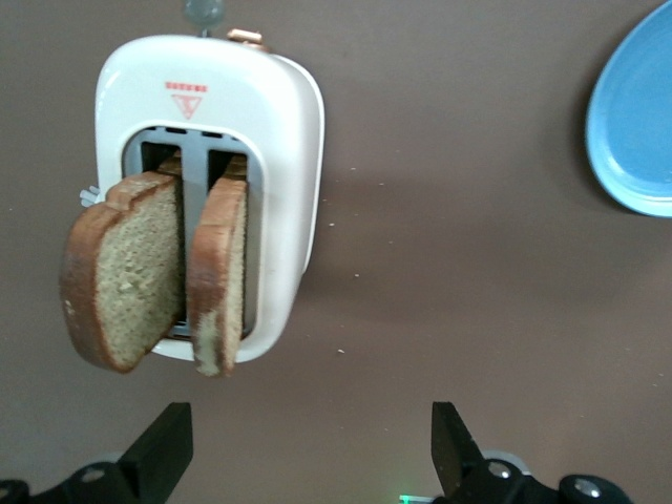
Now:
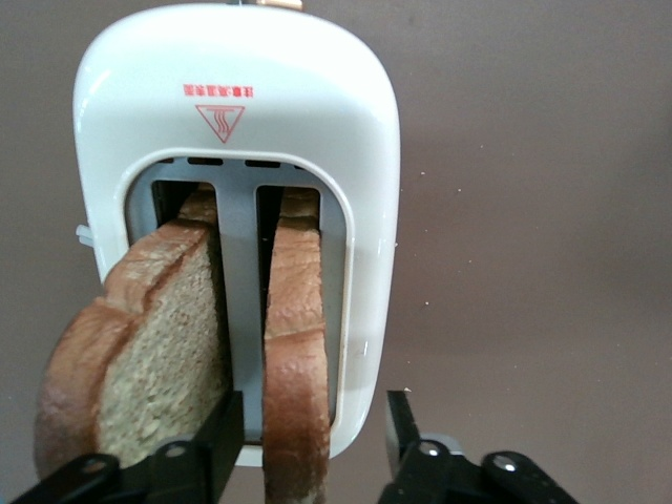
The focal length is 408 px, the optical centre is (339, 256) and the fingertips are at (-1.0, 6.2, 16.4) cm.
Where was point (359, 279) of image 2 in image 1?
[272, 217]
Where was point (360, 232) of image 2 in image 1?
[272, 183]
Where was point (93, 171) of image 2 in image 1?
[105, 134]
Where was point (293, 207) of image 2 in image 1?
[234, 169]
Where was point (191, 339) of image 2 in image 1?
[157, 245]
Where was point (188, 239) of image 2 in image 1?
[161, 179]
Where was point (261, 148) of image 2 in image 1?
[211, 124]
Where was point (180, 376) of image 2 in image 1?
[147, 266]
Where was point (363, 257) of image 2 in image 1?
[274, 200]
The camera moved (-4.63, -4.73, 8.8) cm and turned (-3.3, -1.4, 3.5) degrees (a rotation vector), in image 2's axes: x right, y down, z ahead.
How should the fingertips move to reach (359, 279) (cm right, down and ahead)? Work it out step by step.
Match in image 1: (272, 217)
Lens distortion: small
Corrected for the turn = (272, 217) rotated by (3.3, 1.4, -3.5) degrees = (279, 197)
Disparity in y = 197 - 279 = -82 px
Pixels from centre = 197 - 256 = -59 px
Depth = (focal length · move down - pixels from centre · move ahead) / disparity = (408 · (-4.73) - (-59) · 8.8) / (-82) = (-1929.84 - (-519.2)) / (-82) = -1410.64 / (-82) = 17.2 cm
Right of the camera = (x - centre x) · depth / focal length = (359 - 339) · 17.2 / 408 = 0.8 cm
Down from the camera = (y - centre y) · depth / focal length = (279 - 256) · 17.2 / 408 = 1.0 cm
From the fingertips = (right, down, depth) - fingertips = (0.8, 1.0, 17.2) - (-1.0, 6.2, 16.4) = (1.8, -5.2, 0.8) cm
Would the fingertips close on that exact spot? no
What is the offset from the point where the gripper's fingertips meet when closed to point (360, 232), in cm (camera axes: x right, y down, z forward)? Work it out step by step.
Match in image 1: (272, 183)
Lens distortion: small
Corrected for the turn = (272, 183) rotated by (3.3, 1.4, -3.5) degrees = (276, 163)
Disparity in x = 276 - 360 = -84 px
Pixels from centre = 276 - 339 = -63 px
Depth = (focal length · move right - pixels from centre · move ahead) / disparity = (408 · (-4.63) - (-63) · 8.8) / (-84) = (-1889.04 - (-554.4)) / (-84) = -1334.64 / (-84) = 15.9 cm
Right of the camera = (x - centre x) · depth / focal length = (360 - 339) · 15.9 / 408 = 0.8 cm
Down from the camera = (y - centre y) · depth / focal length = (232 - 256) · 15.9 / 408 = -0.9 cm
From the fingertips = (right, down, depth) - fingertips = (0.8, -0.9, 15.9) - (-1.0, 6.2, 16.4) = (1.8, -7.1, -0.5) cm
Would the fingertips close on that exact spot? no
